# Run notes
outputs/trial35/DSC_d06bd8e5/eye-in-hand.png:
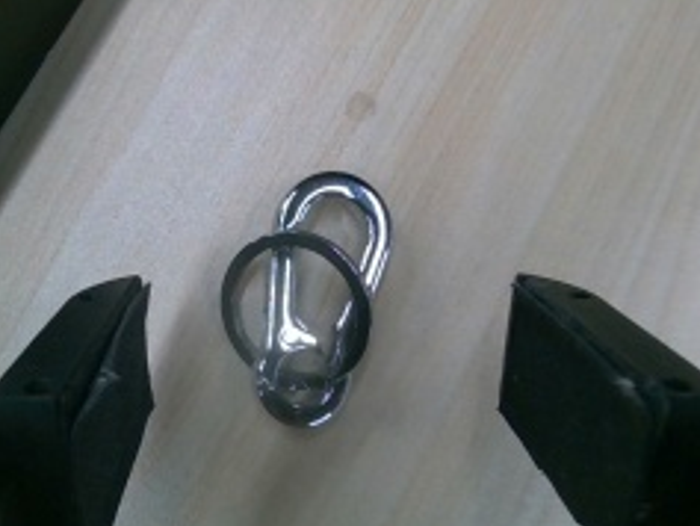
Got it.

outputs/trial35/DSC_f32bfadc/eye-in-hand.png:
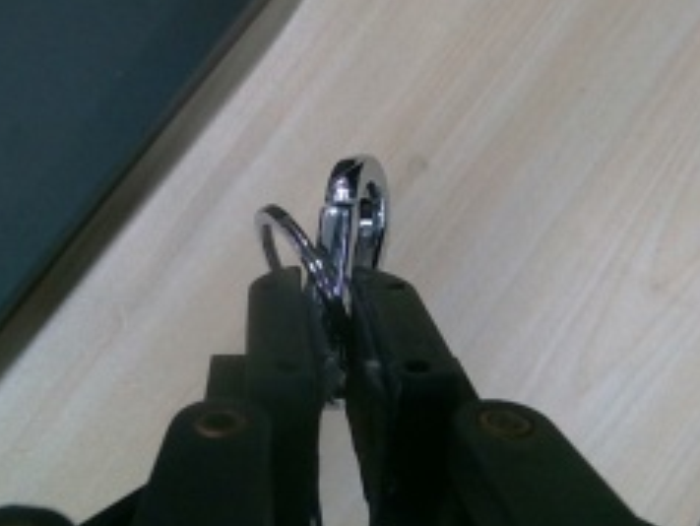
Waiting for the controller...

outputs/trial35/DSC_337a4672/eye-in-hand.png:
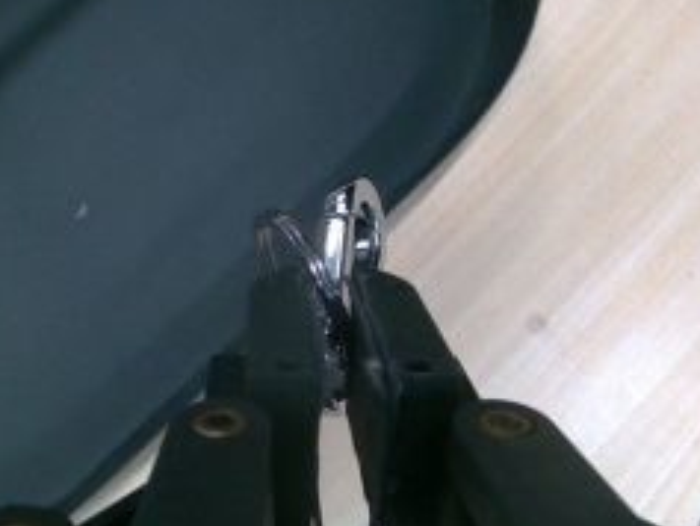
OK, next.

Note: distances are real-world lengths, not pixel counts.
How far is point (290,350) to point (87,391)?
11.2 cm.

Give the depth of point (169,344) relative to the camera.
17.9 cm.

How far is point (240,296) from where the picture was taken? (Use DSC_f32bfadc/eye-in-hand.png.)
17.4 cm.

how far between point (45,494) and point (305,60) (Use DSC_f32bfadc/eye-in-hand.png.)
13.7 cm.

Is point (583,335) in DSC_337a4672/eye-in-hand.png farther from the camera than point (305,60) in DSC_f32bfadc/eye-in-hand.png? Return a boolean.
True

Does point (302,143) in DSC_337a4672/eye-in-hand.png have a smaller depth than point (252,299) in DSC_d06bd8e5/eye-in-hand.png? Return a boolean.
False

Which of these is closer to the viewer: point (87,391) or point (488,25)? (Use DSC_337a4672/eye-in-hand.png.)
Point (87,391).

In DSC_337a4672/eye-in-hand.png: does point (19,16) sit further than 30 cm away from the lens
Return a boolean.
False

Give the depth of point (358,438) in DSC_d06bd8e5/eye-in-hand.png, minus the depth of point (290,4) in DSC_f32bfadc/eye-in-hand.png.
-4.8 cm.

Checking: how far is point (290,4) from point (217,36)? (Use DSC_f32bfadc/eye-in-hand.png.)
2.3 cm.

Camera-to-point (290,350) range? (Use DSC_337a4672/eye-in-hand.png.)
8.5 cm.

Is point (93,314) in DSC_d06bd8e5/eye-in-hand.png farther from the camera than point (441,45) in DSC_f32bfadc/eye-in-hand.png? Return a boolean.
False

